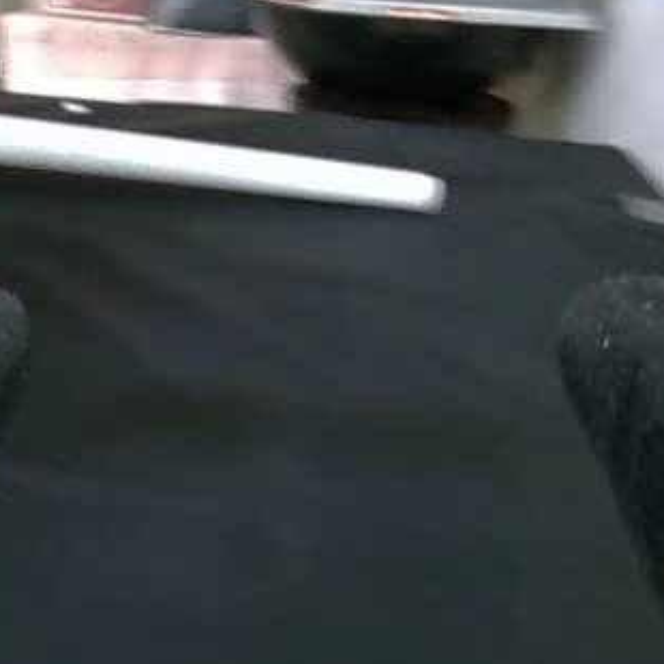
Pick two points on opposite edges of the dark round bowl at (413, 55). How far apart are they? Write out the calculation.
Actual size ≈ 26.0 cm
Endpoints: (254, 19), (500, 75)
Size in the image = sqrt((500 - 254)^2 + (75 - 19)^2) = 252 px
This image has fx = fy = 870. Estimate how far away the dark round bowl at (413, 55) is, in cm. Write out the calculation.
Distance = focal length * actual size / size in the image = 870 * 26.0 / 252 = 89.8 cm
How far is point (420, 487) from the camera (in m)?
0.302
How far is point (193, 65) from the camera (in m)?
1.124
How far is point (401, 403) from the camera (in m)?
0.348
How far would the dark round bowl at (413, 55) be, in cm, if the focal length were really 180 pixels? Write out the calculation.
Distance = focal length * actual size / size in the image = 180 * 26.0 / 252 = 18.6 cm
